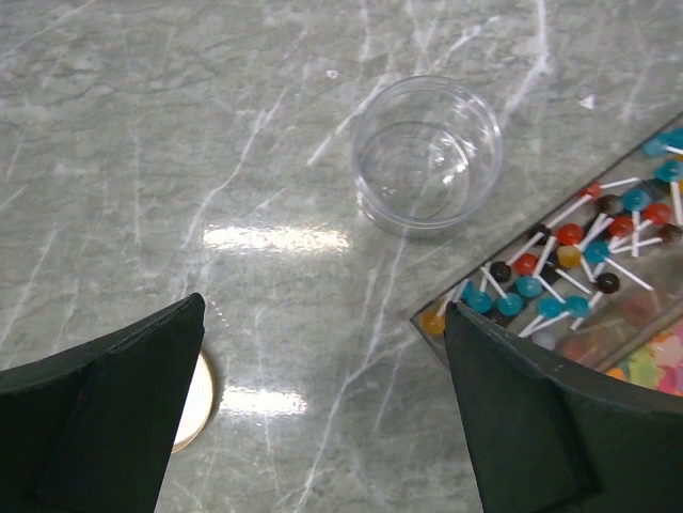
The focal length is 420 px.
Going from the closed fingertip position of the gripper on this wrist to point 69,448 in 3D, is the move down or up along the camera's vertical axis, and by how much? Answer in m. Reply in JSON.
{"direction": "down", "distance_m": 0.017}

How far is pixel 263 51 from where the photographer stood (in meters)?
0.29

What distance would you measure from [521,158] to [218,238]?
0.704ft

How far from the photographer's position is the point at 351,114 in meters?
0.29

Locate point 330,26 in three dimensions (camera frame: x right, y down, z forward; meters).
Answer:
(-0.007, -0.165, 0.293)

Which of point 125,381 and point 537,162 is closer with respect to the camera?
point 125,381

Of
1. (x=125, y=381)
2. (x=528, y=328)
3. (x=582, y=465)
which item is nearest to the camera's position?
(x=582, y=465)

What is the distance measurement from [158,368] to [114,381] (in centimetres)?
2.2

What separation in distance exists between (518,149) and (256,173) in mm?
180

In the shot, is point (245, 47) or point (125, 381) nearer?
point (125, 381)

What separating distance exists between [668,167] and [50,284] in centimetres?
42.5

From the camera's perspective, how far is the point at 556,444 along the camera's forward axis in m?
0.07

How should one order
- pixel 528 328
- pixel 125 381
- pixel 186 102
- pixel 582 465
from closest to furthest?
pixel 582 465
pixel 125 381
pixel 528 328
pixel 186 102

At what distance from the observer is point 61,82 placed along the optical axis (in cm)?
29.8

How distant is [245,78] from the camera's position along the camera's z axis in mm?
293

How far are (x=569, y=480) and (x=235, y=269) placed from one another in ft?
0.81

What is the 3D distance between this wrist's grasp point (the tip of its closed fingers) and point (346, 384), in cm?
14.6

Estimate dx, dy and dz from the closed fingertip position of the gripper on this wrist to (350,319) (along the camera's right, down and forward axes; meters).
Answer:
(0.013, 0.022, 0.132)

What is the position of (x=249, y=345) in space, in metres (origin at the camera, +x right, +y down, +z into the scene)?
(-0.062, 0.058, 0.283)

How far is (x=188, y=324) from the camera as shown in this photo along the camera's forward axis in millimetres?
135

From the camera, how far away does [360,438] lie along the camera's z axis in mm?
277

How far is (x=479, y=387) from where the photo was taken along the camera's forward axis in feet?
0.36

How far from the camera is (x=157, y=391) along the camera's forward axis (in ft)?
0.37

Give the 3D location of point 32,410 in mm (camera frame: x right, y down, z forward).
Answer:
(-50, 25, 67)

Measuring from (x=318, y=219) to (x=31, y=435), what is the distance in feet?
0.75

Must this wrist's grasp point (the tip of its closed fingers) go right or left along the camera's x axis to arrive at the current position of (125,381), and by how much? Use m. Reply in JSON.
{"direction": "left", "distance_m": 0.044}
